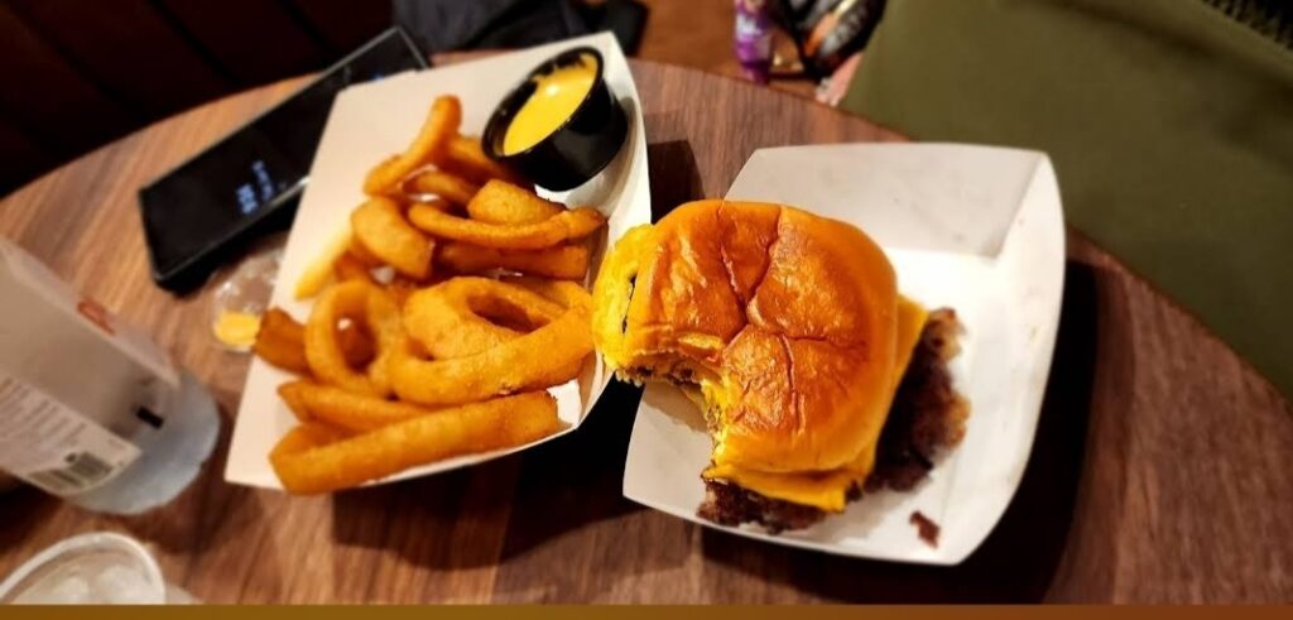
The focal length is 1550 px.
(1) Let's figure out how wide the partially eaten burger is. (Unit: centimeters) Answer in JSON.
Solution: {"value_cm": 11.4}
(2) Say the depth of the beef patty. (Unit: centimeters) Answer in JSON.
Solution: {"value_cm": 53.6}
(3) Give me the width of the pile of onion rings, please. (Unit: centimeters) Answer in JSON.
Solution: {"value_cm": 11.0}
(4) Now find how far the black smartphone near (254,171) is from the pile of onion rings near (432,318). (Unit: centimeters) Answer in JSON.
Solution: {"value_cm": 21.5}
